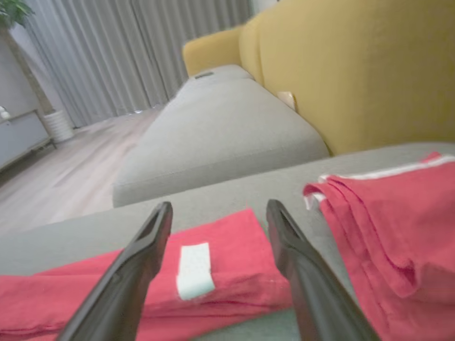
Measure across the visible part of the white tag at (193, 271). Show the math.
True span ≈ 2.5 cm
Endpoints: (178, 274), (210, 269)
Span in pixels = √((210 - 178)² + (274 - 269)²) = 32 px
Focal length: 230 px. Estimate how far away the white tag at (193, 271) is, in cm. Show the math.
Depth = focal length × true span / span in pixels = 230 × 2.5 / 32 = 18.0 cm
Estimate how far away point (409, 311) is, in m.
0.137
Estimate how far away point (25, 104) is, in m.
2.833
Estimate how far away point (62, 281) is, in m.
0.215
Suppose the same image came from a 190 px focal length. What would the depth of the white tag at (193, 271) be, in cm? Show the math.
Depth = focal length × true span / span in pixels = 190 × 2.5 / 32 = 14.8 cm
